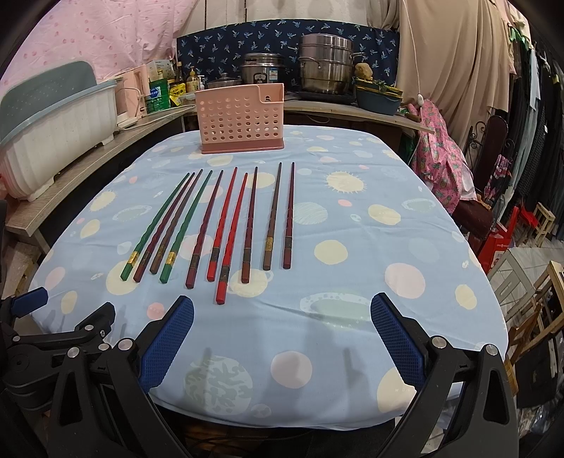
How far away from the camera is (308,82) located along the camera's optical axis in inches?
34.15

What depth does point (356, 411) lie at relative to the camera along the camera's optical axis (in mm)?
110

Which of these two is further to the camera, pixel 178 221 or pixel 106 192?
pixel 106 192

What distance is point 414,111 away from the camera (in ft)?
3.134

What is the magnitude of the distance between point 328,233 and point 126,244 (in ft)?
0.842

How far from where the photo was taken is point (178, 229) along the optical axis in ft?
0.833

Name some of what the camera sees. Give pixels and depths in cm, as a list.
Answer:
- pink perforated utensil holder (241, 117): 39.4 cm
- blue patterned tablecloth (352, 282): 19.6 cm
- longest bright red chopstick (232, 240): 23.4 cm

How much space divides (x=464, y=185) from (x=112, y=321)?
1.305 meters

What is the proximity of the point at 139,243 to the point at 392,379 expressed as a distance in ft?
0.979

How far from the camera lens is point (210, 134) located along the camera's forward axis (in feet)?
1.364

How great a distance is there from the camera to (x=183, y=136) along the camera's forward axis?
0.581m

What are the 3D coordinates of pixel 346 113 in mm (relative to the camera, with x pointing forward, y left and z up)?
(749, -253, 492)

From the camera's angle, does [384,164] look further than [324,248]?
Yes

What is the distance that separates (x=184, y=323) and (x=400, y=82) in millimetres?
1466

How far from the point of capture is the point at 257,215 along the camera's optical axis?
0.894 feet

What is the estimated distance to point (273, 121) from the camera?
0.413 meters

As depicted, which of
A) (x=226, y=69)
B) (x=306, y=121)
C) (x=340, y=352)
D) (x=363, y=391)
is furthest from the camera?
(x=226, y=69)

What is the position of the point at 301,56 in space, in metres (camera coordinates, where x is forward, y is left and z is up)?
(0.784, -0.087, 0.871)
